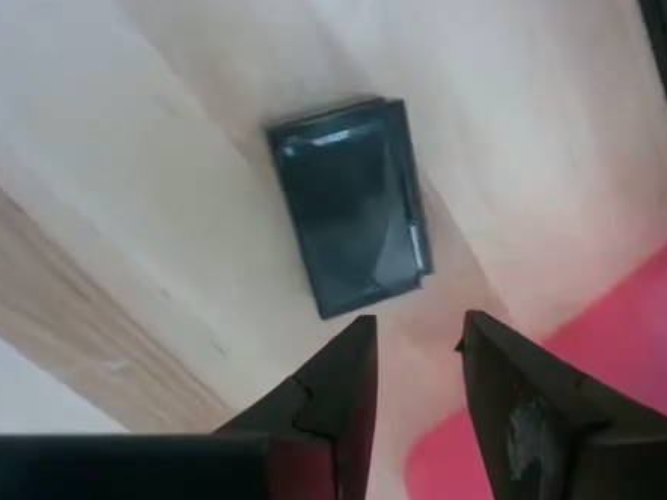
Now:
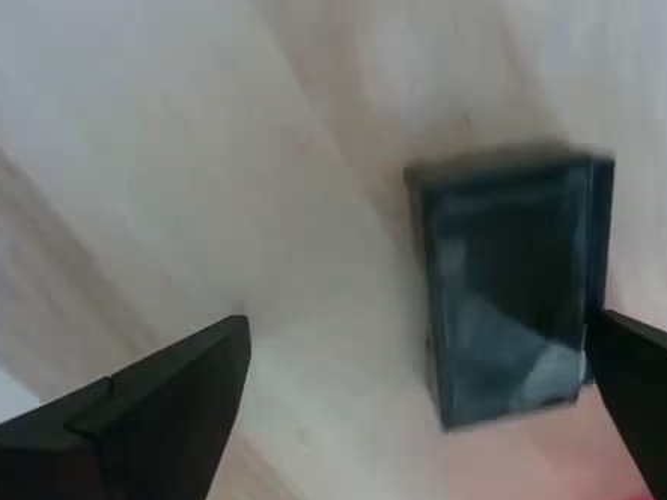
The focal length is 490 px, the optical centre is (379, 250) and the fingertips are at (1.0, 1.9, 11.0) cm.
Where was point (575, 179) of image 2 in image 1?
[377, 116]
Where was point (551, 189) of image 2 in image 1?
[357, 123]
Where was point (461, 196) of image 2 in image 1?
[299, 137]
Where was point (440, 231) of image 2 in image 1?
[288, 165]
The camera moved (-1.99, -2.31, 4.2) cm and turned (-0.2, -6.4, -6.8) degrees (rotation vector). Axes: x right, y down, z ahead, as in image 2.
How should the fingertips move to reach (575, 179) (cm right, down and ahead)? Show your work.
In image 1: (377, 116)
Lens distortion: small
Without the rotation = (377, 116) rotated by (0.2, 6.4, 6.8) degrees = (448, 117)
Disparity in x = 448 - 575 = -127 px
Pixels from centre = 448 - 379 = 69 px
Depth = (focal length * move right - pixels from centre * move ahead) / disparity = (490 * (-1.99) - 69 * 4.2) / (-127) = (-975.1 - 289.8) / (-127) = -1264.9 / (-127) = 10.0 cm
Right of the camera = (x - centre x) * depth / focal length = (575 - 379) * 10.0 / 490 = 4.0 cm
Down from the camera = (y - centre y) * depth / focal length = (179 - 250) * 10.0 / 490 = -1.4 cm
From the fingertips = (right, down, depth) - fingertips = (4.0, -1.4, 10.0) - (1.0, 1.9, 11.0) = (3.0, -3.3, -1.0) cm
Would the fingertips close on that exact spot? no
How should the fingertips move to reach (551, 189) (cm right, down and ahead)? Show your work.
In image 1: (357, 123)
Lens distortion: small
Without the rotation = (357, 123) rotated by (0.2, 6.4, 6.8) degrees = (427, 122)
Disparity in x = 427 - 551 = -124 px
Pixels from centre = 427 - 379 = 48 px
Depth = (focal length * move right - pixels from centre * move ahead) / disparity = (490 * (-1.99) - 48 * 4.2) / (-124) = (-975.1 - 201.6) / (-124) = -1176.7 / (-124) = 9.5 cm
Right of the camera = (x - centre x) * depth / focal length = (551 - 379) * 9.5 / 490 = 3.3 cm
Down from the camera = (y - centre y) * depth / focal length = (189 - 250) * 9.5 / 490 = -1.2 cm
From the fingertips = (right, down, depth) - fingertips = (3.3, -1.2, 9.5) - (1.0, 1.9, 11.0) = (2.3, -3.1, -1.5) cm
Would the fingertips close on that exact spot? no
